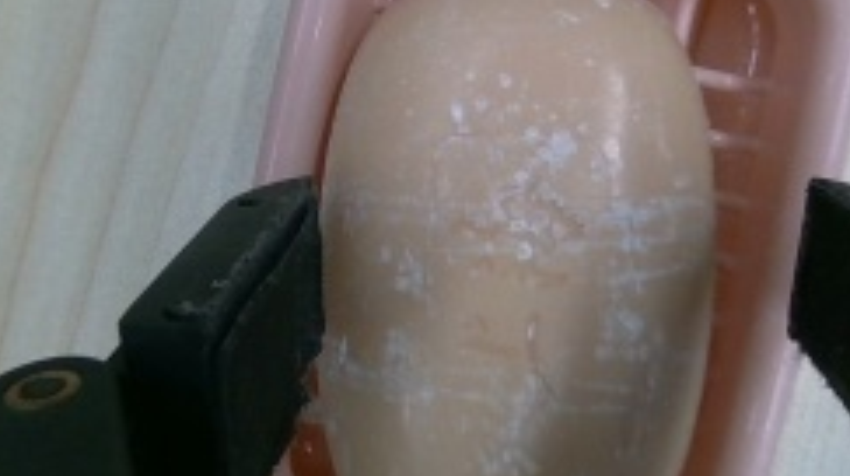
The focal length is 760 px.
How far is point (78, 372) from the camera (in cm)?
6.8
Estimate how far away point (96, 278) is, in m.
0.151
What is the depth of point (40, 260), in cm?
15.1
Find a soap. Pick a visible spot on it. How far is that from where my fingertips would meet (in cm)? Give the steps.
Where the fingertips would meet: pixel (558, 232), depth ≈ 11.4 cm
Soap: pixel (515, 271), depth ≈ 10.0 cm
Forward = object depth - fingertip depth = 10.0 - 11.4 = -1.4 cm
Right of the fingertips ≈ -0.7 cm
Down from the fingertips ≈ 0.4 cm
Distance = √(forward² + right² + down²) = √((-1.4)² + (-0.7)² + 0.4²) = 1.6 cm
